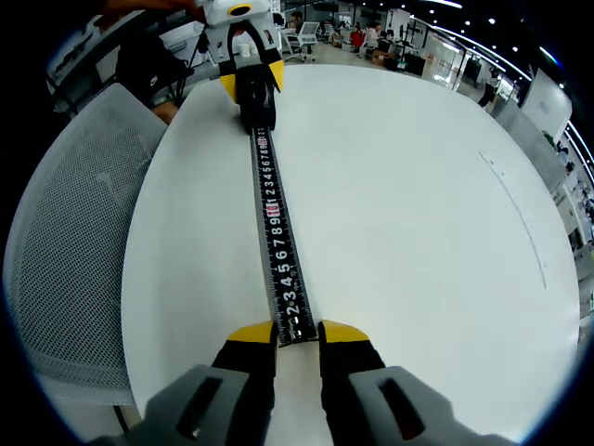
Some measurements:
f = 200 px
The physical width of the black tape measure at (288, 295) comes out to 0.026 m.
